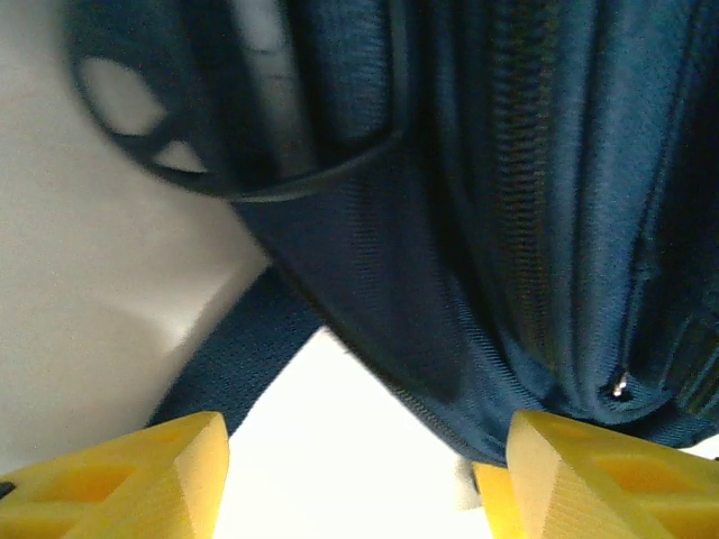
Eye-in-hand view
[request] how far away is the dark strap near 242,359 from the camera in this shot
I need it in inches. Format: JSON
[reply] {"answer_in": 4.2}
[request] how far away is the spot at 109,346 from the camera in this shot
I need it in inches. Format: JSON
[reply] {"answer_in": 3.7}
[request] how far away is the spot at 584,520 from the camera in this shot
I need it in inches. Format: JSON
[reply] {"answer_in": 2.5}
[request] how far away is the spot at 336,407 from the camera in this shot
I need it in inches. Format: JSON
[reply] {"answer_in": 5.2}
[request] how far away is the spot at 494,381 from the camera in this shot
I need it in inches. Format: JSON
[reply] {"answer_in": 4.0}
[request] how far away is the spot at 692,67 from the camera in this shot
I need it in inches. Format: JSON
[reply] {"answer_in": 2.5}
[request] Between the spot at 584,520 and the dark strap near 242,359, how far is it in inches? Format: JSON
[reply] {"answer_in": 3.0}
